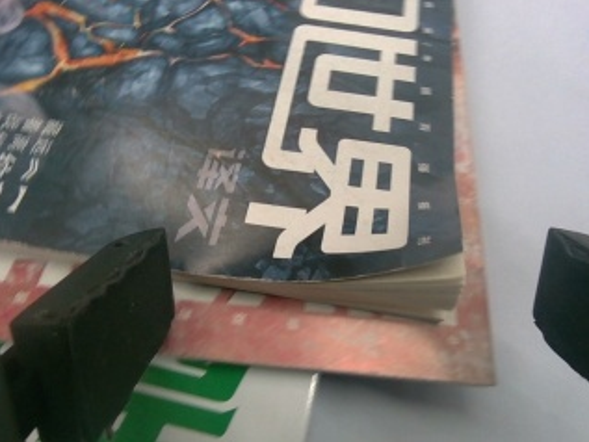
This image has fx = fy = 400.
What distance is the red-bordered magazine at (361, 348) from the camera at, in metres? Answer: Approximately 0.10 m
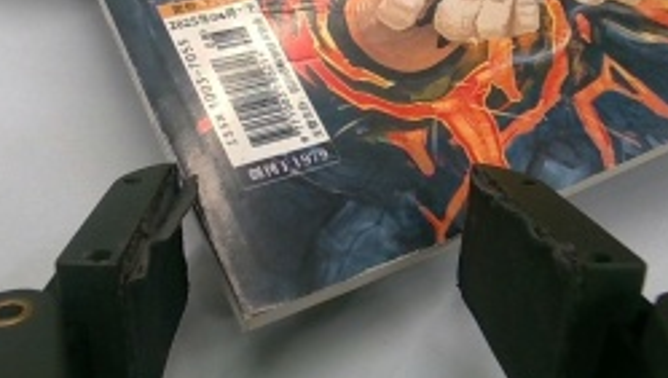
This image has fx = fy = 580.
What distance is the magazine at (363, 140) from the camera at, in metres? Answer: Approximately 0.11 m
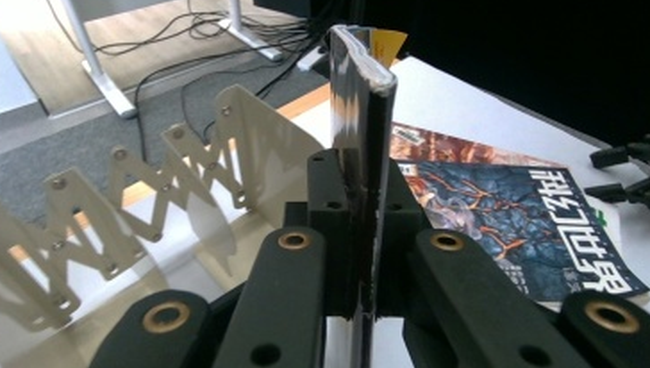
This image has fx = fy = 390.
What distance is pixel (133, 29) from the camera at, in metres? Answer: Approximately 2.13 m
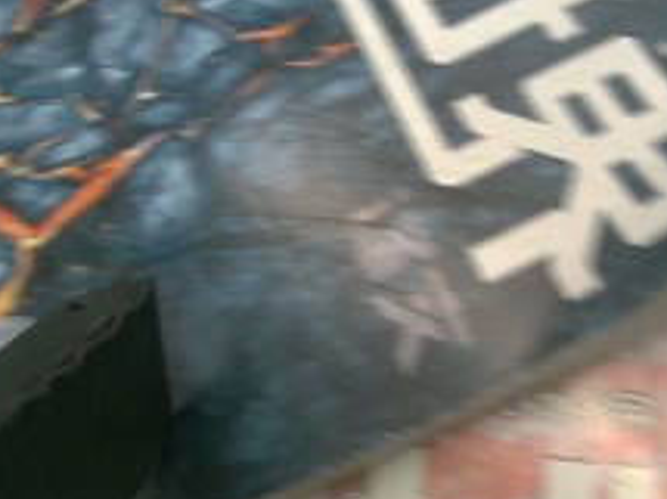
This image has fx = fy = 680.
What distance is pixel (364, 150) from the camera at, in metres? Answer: Approximately 0.12 m
